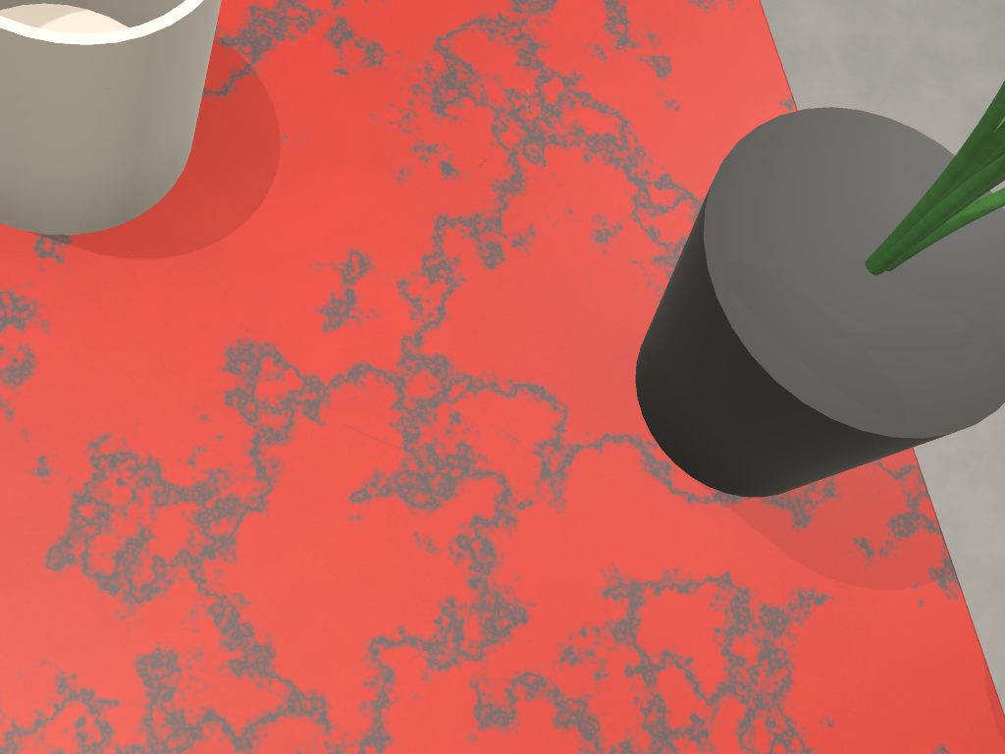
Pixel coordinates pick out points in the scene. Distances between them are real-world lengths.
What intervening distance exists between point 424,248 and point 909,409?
0.502 ft

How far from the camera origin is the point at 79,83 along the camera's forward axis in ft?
1.20

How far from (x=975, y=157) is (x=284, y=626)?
0.675ft

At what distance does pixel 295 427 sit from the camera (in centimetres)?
42.8

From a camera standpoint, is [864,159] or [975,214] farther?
[864,159]

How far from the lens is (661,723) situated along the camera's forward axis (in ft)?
1.39

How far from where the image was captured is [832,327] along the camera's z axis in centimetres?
38.7

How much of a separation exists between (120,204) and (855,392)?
20.2 cm

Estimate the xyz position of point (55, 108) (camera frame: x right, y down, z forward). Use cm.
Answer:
(-10.7, -6.4, 37.5)

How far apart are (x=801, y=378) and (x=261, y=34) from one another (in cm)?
20.4

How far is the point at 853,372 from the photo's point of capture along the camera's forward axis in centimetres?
38.4

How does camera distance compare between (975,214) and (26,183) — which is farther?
(26,183)

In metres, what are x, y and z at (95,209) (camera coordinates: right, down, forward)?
(-0.110, -0.045, 0.423)

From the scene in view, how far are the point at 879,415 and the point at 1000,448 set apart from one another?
0.99 metres

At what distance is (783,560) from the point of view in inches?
17.92

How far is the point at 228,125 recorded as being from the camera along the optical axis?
0.46 m

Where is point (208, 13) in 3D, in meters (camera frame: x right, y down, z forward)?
(-0.071, -0.088, 0.377)

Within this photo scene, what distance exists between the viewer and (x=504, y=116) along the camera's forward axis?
0.49m

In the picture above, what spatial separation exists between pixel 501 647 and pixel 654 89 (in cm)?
19.6

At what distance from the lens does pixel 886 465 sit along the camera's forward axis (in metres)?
0.48
